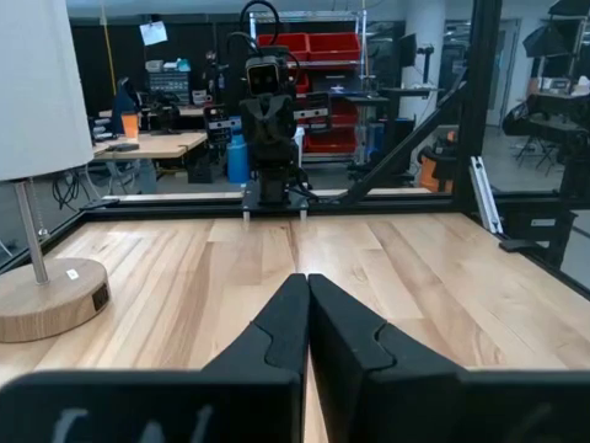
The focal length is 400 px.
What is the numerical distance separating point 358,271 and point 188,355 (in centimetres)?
26.2

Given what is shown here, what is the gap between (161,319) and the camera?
0.434m

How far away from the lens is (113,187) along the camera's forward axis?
2769 mm

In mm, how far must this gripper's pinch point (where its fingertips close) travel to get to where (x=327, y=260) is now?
477

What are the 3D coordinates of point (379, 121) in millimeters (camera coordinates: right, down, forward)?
(818, -981, 3956)

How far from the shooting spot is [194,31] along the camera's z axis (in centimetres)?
429.1

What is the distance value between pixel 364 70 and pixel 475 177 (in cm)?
366.1

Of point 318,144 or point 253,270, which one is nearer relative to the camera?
point 253,270

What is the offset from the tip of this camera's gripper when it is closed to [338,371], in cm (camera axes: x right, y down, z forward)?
(0.4, 0.8, -3.6)

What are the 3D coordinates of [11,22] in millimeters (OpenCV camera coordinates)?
(-242, -169, 324)

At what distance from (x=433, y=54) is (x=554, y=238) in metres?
3.981

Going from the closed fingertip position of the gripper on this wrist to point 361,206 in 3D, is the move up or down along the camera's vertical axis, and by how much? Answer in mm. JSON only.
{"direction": "up", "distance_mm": 49}

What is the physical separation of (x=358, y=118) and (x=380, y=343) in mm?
4149

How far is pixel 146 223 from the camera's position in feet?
2.416

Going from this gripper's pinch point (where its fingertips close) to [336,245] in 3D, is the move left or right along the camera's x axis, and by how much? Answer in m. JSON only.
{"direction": "right", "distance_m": 0.060}

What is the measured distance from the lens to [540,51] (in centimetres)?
413.1

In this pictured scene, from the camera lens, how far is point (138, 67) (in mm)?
4241

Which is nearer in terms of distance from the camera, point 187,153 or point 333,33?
point 187,153

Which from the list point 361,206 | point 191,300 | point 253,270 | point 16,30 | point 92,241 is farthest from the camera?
point 361,206

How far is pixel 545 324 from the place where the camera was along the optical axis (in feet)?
1.425

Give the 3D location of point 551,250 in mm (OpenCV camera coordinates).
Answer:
(504, 57, 808)

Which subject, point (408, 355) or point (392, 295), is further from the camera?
point (392, 295)

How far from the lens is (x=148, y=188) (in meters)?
2.340

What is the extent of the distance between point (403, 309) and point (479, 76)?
0.464 meters

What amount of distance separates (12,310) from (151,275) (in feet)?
0.566

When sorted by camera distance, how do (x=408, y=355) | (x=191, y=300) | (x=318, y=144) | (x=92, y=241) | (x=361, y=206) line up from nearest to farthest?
(x=408, y=355) < (x=191, y=300) < (x=92, y=241) < (x=361, y=206) < (x=318, y=144)

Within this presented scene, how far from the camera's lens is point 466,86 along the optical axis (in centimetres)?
70.7
